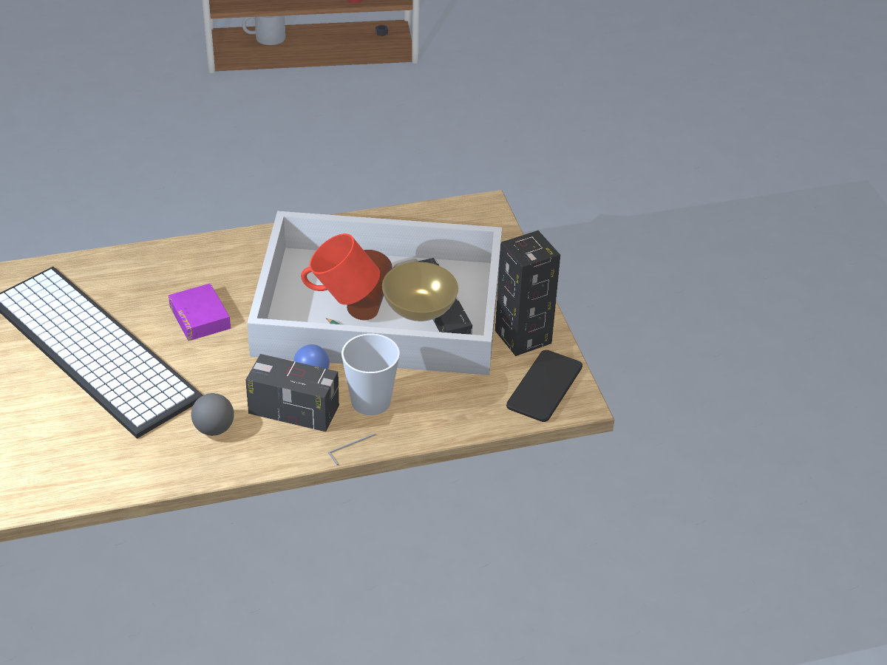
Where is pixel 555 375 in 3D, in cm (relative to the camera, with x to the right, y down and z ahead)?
(18.4, 7.1, 253.5)

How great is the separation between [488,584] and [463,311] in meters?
0.647

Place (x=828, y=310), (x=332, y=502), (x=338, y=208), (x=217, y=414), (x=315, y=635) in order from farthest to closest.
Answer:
(x=338, y=208) → (x=828, y=310) → (x=332, y=502) → (x=315, y=635) → (x=217, y=414)

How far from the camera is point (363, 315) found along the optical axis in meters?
2.608

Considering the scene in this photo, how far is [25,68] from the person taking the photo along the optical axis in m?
4.274

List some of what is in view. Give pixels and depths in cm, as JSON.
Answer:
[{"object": "mug", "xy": [342, 270], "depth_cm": 251.9}, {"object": "bowl", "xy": [420, 290], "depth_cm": 262.5}]

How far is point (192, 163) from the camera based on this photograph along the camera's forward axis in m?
3.965

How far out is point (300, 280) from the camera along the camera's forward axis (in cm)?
270.6

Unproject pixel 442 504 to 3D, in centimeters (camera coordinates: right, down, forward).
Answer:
(-0.2, 34.9, 312.7)

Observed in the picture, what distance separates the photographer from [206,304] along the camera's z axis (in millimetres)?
2613

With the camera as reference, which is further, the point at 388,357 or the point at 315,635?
the point at 315,635

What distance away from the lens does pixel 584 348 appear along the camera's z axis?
3.484 metres

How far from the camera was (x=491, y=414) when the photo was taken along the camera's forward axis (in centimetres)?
247.7

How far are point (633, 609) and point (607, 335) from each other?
77.6 centimetres

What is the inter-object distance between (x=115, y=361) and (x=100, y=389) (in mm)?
67

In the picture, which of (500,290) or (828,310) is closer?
(500,290)

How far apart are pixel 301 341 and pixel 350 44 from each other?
2.028 metres

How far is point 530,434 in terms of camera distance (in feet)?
8.032
